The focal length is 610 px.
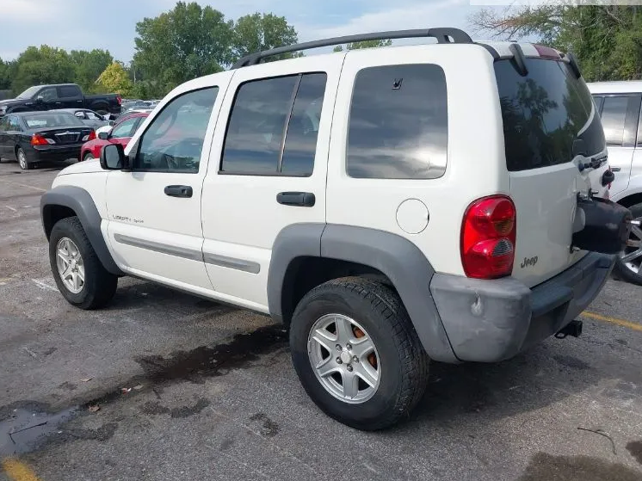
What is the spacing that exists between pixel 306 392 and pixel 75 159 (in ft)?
48.7

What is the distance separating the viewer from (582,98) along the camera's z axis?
3598 mm

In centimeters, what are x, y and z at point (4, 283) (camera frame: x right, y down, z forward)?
(-323, 44, 612)

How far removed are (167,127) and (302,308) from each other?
1808 mm

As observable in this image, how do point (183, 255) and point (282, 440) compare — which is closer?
point (282, 440)

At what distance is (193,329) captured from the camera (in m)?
4.75

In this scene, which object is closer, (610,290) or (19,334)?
(19,334)

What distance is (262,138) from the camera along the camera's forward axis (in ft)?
11.9

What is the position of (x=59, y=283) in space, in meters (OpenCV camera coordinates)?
(-2.31, 0.38, 5.32)

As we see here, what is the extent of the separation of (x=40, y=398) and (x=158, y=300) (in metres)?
1.84

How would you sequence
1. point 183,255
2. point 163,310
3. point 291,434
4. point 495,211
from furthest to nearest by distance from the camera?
point 163,310 → point 183,255 → point 291,434 → point 495,211

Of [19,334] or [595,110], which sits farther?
[19,334]

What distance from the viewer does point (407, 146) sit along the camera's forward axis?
117 inches

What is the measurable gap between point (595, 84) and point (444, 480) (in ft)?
15.2

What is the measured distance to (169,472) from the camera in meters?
2.92

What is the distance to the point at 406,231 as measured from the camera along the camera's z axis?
2.93 meters

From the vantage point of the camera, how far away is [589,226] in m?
3.34

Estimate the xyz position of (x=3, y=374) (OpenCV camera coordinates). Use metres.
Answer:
(-2.12, 0.89, 4.00)

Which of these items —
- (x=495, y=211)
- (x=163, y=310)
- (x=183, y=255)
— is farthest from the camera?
(x=163, y=310)

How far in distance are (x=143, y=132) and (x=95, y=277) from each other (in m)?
1.33

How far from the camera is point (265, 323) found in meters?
4.85

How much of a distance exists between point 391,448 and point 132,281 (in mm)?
3699

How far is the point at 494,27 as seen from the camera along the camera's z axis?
2506cm
